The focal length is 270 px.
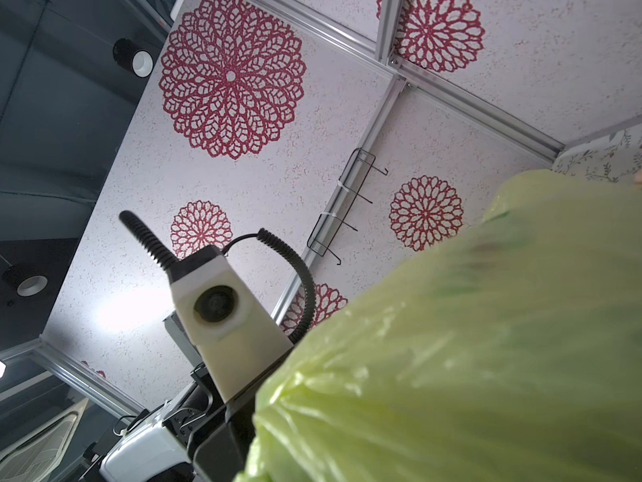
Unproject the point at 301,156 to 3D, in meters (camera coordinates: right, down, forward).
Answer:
(-0.046, -0.196, 0.666)

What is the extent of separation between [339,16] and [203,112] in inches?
15.29

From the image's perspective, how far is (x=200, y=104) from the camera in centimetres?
69.0

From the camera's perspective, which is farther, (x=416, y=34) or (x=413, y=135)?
(x=413, y=135)

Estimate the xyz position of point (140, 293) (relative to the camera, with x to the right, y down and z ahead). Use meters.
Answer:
(-0.485, 0.130, 0.740)

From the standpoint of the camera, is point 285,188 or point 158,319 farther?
point 158,319

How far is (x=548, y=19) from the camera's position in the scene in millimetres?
361

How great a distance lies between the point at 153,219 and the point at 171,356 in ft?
1.131

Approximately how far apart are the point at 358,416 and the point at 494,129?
70.9 centimetres

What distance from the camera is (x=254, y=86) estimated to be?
2.199 feet

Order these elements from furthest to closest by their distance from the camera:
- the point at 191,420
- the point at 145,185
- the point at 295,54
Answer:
the point at 145,185, the point at 295,54, the point at 191,420

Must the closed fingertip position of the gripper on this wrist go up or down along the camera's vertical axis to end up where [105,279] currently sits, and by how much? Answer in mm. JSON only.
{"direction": "down", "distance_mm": 48}

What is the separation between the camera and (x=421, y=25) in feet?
1.598

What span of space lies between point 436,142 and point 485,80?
0.141 m

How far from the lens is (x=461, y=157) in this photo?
621 mm

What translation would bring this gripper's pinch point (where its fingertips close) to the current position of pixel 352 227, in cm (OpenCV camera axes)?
(7.5, -8.2, 56.5)

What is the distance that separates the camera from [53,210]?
2.044 m

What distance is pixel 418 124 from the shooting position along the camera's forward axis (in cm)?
62.8

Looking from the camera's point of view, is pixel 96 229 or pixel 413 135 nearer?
pixel 413 135

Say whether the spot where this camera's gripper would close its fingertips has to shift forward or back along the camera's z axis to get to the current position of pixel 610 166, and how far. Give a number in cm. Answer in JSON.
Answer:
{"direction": "forward", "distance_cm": 30.3}

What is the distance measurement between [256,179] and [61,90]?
2.183 metres

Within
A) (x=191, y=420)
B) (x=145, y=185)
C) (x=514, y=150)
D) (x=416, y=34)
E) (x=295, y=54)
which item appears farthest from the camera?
(x=145, y=185)

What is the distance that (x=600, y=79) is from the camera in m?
0.395

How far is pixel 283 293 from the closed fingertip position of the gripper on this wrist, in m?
0.592

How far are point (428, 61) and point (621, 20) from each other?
30.0cm

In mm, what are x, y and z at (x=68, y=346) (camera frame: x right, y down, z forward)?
(-703, 274, 774)

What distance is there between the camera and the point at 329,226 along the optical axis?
63.8cm
